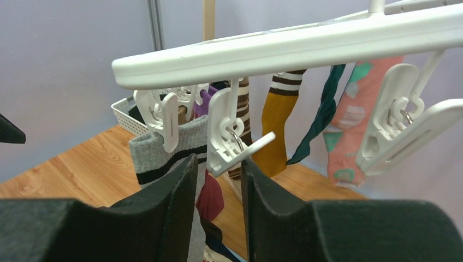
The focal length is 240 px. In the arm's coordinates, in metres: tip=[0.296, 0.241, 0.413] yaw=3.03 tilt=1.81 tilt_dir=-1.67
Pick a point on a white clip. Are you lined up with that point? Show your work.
White clip: at (229, 151)
Where the gripper would land, going straight down: below the picture
Offset right in the picture ~ 0.004 m
Offset up in the picture ~ -0.024 m (measured parallel to the ground, though from here the point appears above the landing spot)
Picture right, in the arm's axes = (cos(yaw), sin(yaw)) = (cos(3.03), sin(3.03)) = (-0.994, 0.111)
Picture up, in the arm's axes = (-sin(yaw), cos(yaw)) = (-0.111, -0.994)
Move = offset right * picture right + offset up * picture up = 0.004 * (-0.994, 0.111) + (-0.024) * (-0.111, -0.994) = (-0.001, 0.024) m
New position = tip + move = (0.296, 0.241) + (-0.001, 0.024) = (0.295, 0.265) m
Length of the move = sqrt((-0.001)**2 + 0.024**2) = 0.024 m
Lined up (within 0.02 m)? 0.024 >= 0.02, so no
